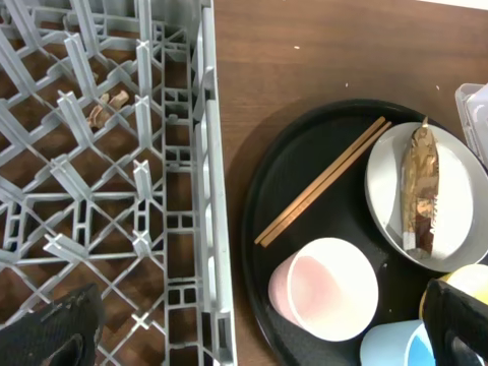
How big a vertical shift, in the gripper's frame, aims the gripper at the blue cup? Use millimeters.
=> 173 mm down
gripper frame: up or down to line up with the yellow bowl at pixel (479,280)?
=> Down
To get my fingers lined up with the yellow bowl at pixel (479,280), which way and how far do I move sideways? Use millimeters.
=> 231 mm right
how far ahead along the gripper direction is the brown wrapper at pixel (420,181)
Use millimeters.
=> 275 mm
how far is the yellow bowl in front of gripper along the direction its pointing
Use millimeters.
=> 204 mm
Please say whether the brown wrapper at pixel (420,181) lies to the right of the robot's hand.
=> Yep
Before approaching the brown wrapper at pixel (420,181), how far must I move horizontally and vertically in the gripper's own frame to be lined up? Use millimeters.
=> 179 mm right; 93 mm down
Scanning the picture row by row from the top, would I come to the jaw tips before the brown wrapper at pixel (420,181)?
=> Nope
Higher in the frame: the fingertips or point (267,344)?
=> The fingertips
